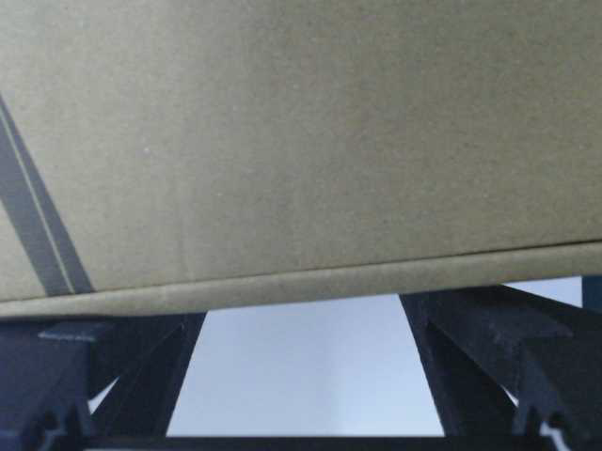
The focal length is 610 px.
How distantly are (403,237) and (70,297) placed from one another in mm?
53

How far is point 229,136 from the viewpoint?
0.282 ft

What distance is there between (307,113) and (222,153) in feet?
0.044

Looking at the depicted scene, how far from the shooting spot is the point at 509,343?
3.62 inches

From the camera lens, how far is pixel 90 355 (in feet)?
0.297

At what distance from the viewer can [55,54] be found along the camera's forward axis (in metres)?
0.082

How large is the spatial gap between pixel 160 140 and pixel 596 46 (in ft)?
0.198

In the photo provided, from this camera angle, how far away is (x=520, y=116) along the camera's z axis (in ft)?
0.277

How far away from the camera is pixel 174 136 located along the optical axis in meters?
0.086

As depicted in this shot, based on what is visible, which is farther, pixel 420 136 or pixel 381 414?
pixel 381 414

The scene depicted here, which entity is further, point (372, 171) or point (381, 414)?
point (381, 414)

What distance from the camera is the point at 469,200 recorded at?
0.089 meters

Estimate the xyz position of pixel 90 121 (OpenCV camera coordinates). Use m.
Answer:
(-0.029, -0.016, 0.086)

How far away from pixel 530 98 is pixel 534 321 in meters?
0.036

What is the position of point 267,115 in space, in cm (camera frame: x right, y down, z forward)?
(-0.4, -1.7, 8.5)

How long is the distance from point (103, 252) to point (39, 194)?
0.013 m

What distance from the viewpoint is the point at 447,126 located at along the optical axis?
0.085m

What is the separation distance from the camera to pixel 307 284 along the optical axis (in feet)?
0.307

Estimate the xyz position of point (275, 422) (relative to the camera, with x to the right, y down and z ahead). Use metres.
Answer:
(-0.012, 0.098, 0.320)

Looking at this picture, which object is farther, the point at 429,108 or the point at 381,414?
the point at 381,414
